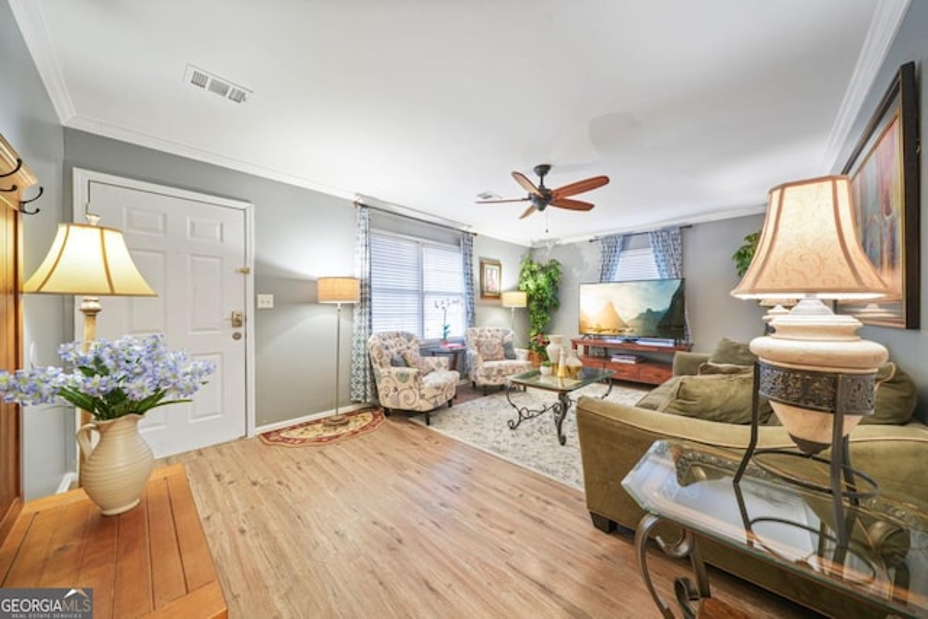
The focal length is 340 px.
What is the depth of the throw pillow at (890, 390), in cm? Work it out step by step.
Edges: (896, 363), (873, 424)
Real size ~ 24.1 cm
Size in pixels = sqrt((896 - 873)**2 + (424 - 363)**2) = 65 px
Distance = focal length * real size / size in pixels = 340 * 24.1 / 65 = 126.1 cm
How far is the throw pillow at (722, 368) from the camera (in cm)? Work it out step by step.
Edges: (698, 368), (753, 367)
Real size ~ 35.2 cm
Size in pixels = sqrt((753 - 698)**2 + (368 - 367)**2) = 55 px
Distance = focal length * real size / size in pixels = 340 * 35.2 / 55 = 217.6 cm
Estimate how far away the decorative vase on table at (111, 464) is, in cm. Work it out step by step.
Edges: (115, 418), (115, 515)
Real size ~ 26.8 cm
Size in pixels = 515 - 418 = 97 px
Distance = focal length * real size / size in pixels = 340 * 26.8 / 97 = 93.9 cm
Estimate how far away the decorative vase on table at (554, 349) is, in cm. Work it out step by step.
Edges: (557, 334), (552, 364)
Real size ~ 28.8 cm
Size in pixels = sqrt((557 - 552)**2 + (364 - 334)**2) = 30 px
Distance = focal length * real size / size in pixels = 340 * 28.8 / 30 = 326.4 cm
